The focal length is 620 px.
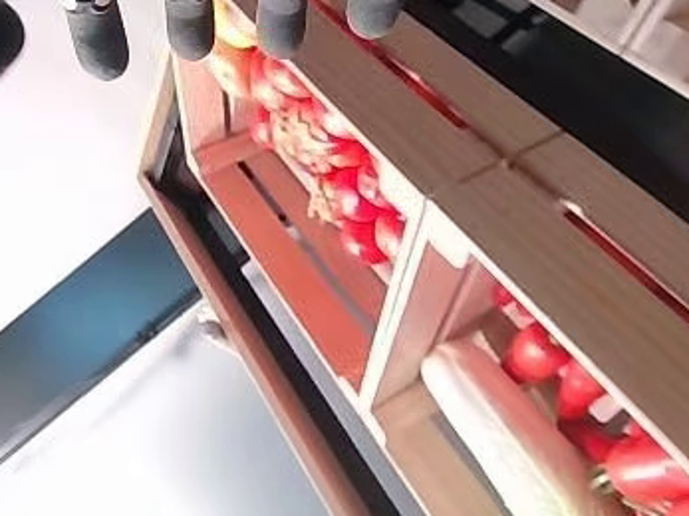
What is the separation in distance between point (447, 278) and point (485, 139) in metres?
0.12

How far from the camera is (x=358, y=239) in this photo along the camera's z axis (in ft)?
2.77

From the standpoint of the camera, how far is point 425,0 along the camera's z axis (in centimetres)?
67.4

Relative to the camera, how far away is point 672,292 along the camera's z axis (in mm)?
446

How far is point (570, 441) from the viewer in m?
0.66

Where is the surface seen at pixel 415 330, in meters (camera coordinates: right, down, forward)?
(0.063, 0.066, 0.608)

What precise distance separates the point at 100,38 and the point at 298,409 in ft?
2.38

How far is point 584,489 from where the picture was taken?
63.0 centimetres

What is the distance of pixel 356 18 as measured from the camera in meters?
0.19

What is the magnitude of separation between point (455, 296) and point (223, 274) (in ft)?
1.53

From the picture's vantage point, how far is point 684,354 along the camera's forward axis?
419 mm

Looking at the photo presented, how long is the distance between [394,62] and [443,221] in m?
0.20

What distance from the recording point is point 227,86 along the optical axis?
78.5cm

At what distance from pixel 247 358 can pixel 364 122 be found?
46.8 cm

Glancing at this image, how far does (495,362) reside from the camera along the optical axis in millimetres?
682

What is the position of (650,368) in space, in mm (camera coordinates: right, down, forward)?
(176, 63, 411)

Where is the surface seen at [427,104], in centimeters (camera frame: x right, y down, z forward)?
(6.9, -13.1, 54.3)

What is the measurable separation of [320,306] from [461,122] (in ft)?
1.28
